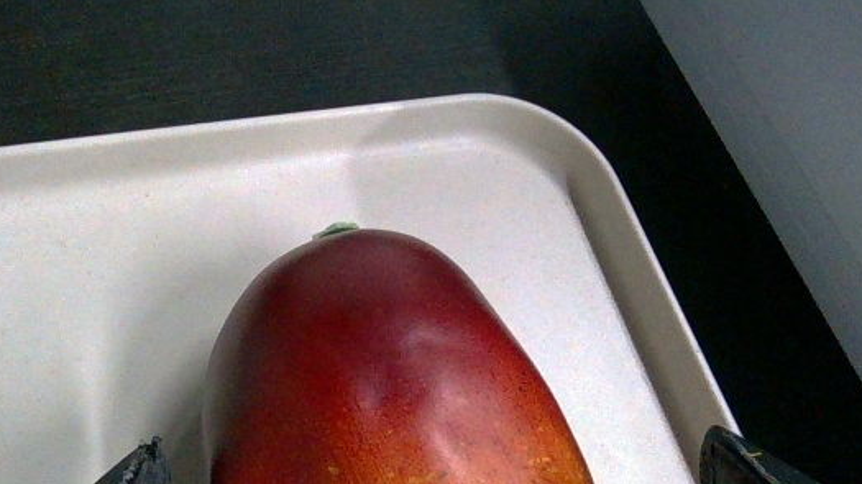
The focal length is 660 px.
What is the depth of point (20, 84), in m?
0.18
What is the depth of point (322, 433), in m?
0.09
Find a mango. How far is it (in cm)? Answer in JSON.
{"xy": [406, 452], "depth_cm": 8.9}
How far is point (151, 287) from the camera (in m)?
0.15
